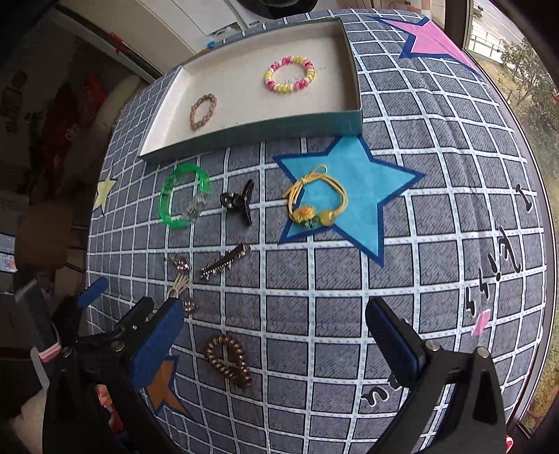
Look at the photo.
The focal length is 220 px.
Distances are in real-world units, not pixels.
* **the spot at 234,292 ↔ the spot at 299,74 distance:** 0.257 m
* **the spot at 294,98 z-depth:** 0.199 m
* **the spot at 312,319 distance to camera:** 0.164 m
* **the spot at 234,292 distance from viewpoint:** 0.193 m
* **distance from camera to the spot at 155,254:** 0.244 m
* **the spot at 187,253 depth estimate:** 0.223 m
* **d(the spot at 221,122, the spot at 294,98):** 0.094 m
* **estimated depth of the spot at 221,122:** 0.233 m
